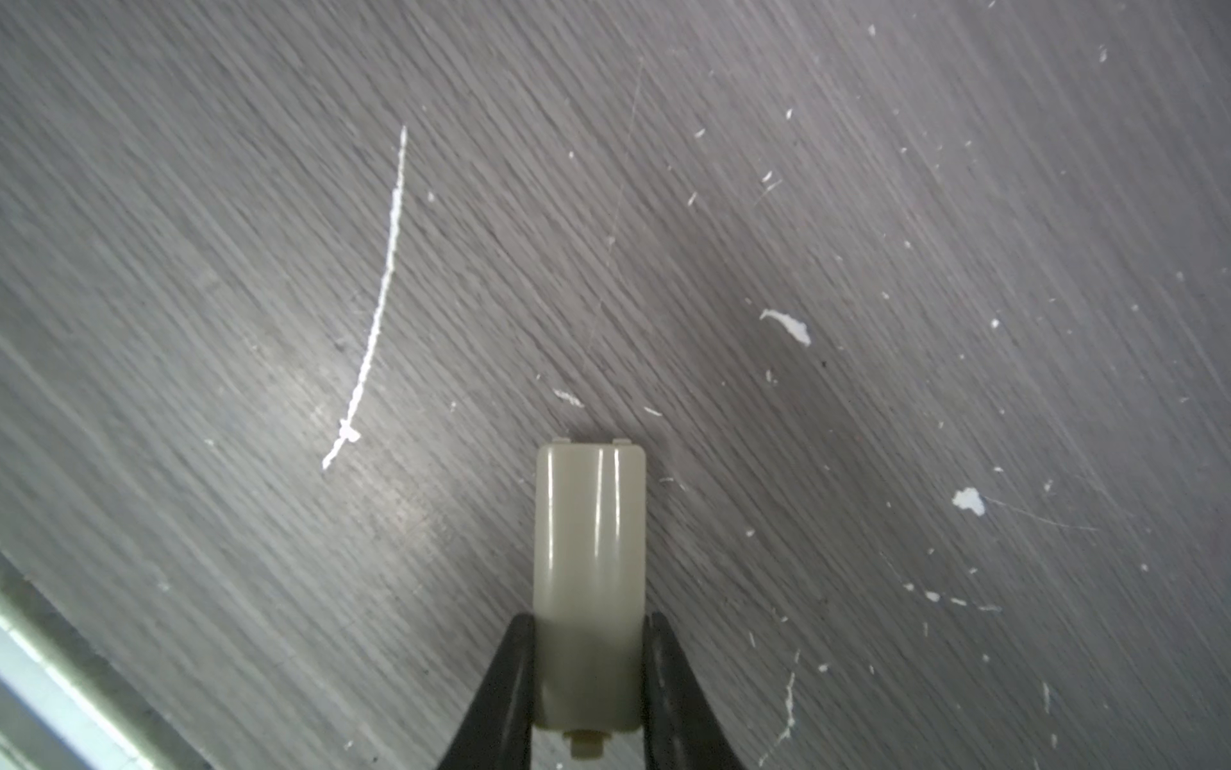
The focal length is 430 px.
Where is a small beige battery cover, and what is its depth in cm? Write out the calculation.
Position in the image: (587, 522)
Opposite edges: (533, 598), (644, 599)
Size in pixels = sqrt((644 - 533)**2 + (599 - 598)**2) = 111 px
Physical size ~ 2.3 cm
Depth = focal length * physical size / size in pixels = 430 * 2.3 / 111 = 8.9 cm
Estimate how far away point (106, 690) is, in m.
0.100
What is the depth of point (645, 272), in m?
0.114
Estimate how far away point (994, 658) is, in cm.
13.1
